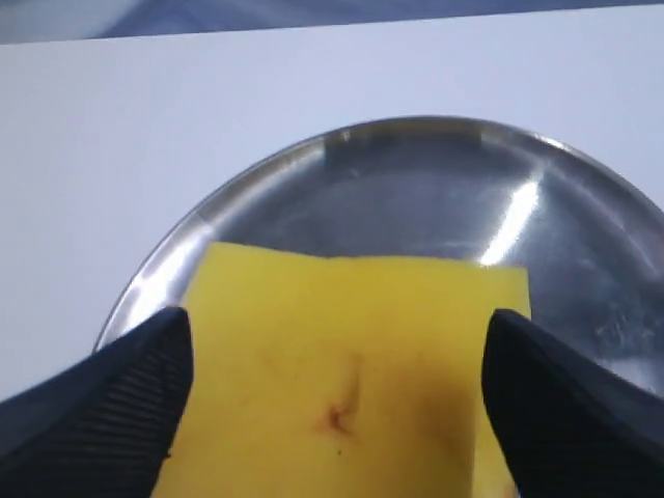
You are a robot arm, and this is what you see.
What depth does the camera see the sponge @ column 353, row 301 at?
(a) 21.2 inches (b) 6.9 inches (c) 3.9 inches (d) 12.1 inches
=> (b)
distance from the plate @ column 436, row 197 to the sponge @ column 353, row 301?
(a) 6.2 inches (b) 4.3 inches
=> (b)
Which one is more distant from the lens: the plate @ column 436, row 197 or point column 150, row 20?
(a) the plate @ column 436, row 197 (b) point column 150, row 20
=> (b)
